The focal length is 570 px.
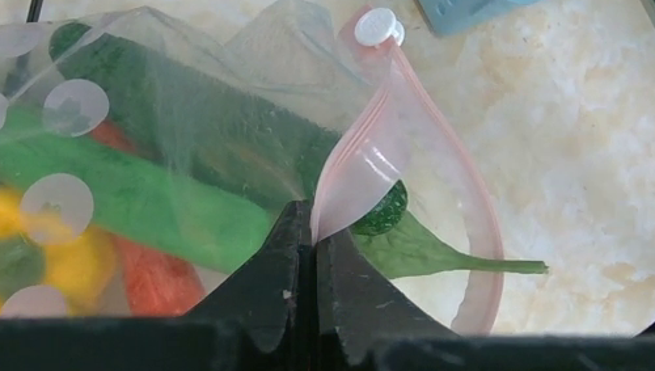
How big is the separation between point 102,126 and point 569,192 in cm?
32.3

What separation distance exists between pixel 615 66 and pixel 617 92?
21 millimetres

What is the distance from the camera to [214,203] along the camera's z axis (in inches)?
8.47

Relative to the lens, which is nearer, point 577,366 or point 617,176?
point 577,366

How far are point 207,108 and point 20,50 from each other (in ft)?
0.272

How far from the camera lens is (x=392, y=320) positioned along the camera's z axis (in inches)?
3.21

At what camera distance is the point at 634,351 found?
0.035 metres

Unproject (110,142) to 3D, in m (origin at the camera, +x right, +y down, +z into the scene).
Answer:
(-0.083, -0.017, 0.214)

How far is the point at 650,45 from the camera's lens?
0.448 metres

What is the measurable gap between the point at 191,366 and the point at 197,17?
34.0 cm

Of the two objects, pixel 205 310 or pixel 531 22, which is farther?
pixel 531 22

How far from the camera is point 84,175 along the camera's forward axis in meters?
0.210

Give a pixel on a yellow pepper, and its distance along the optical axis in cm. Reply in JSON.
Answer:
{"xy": [16, 253], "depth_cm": 20.5}

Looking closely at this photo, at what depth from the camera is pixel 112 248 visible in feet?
0.693

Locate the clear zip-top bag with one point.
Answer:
[76, 114]

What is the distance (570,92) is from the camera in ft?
1.375

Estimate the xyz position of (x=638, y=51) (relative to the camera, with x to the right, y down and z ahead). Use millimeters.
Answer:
(244, -105, 443)

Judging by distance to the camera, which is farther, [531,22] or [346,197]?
[531,22]

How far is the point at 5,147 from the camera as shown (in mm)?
210

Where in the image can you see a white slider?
(380,28)
